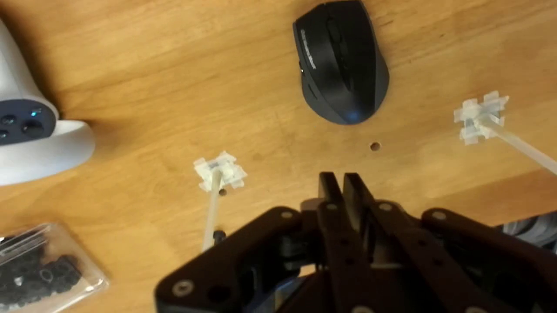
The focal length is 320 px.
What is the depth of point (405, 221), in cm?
11.7
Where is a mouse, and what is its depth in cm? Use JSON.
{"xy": [343, 64], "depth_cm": 23.3}
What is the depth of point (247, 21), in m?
0.25
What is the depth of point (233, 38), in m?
0.26
